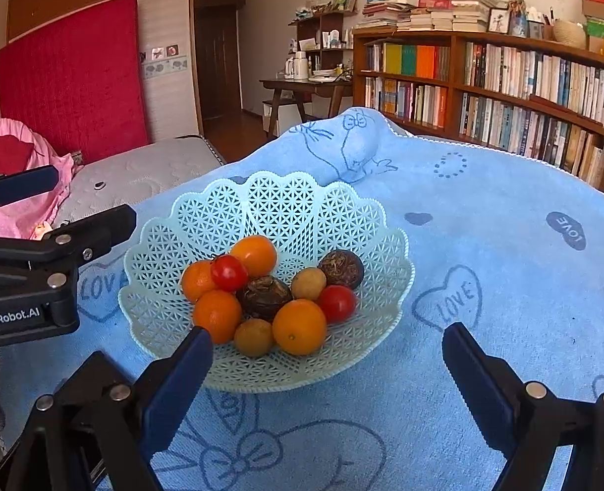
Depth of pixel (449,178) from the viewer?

About 16.0 inches.

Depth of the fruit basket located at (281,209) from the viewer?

About 11.9 inches.

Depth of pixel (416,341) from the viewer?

About 8.1 inches.

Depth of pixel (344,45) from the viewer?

About 79.5 inches.

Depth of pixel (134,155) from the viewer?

About 77.8 inches.

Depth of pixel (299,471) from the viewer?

About 5.5 inches.

